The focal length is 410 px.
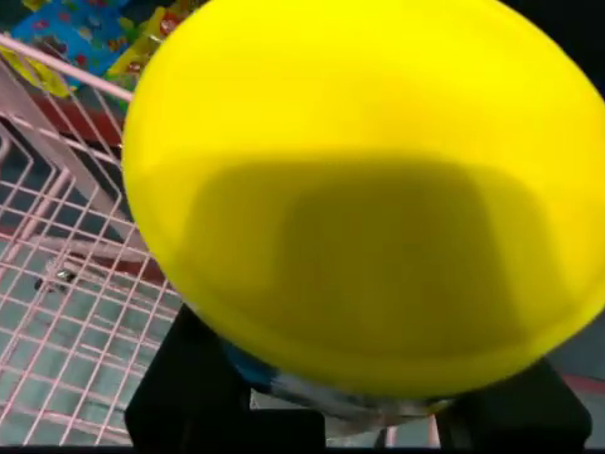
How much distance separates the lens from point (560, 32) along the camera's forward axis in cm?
59.3

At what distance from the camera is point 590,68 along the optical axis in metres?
0.632

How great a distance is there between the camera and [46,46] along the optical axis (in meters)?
0.556

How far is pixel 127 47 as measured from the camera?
587 mm

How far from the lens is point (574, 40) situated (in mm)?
605

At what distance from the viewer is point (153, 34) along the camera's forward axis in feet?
1.956

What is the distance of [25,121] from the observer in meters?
0.355
